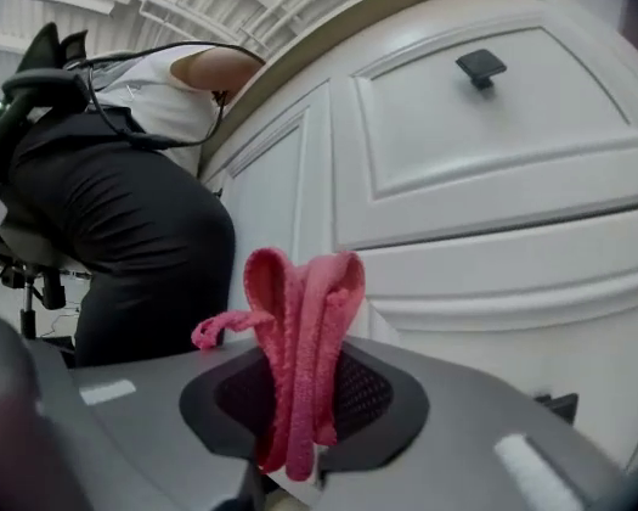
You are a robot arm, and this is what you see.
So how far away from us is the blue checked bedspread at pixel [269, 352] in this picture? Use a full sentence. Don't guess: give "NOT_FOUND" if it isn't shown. NOT_FOUND
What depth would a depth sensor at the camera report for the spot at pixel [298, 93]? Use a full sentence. The z-distance from the camera to the spot at pixel [298, 93] is 0.21 meters.
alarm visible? No
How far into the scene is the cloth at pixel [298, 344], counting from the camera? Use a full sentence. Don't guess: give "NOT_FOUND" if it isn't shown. The range from the camera to the cloth at pixel [298, 344] is 0.08 meters.
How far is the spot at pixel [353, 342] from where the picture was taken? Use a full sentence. The image puts the spot at pixel [353, 342] at a depth of 0.09 meters.
